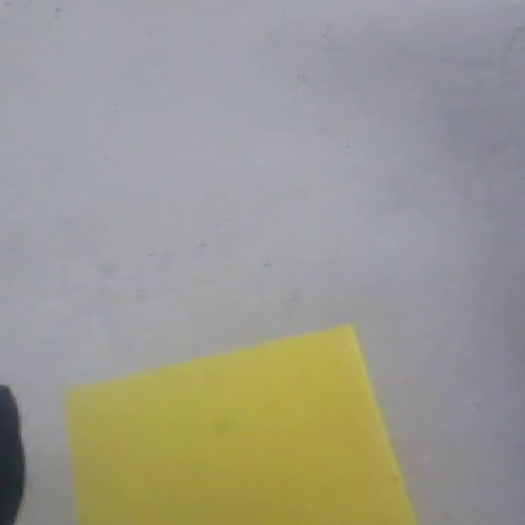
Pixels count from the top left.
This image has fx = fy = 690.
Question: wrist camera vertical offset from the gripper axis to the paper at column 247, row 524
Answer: Shift 1.9 cm down to line up.

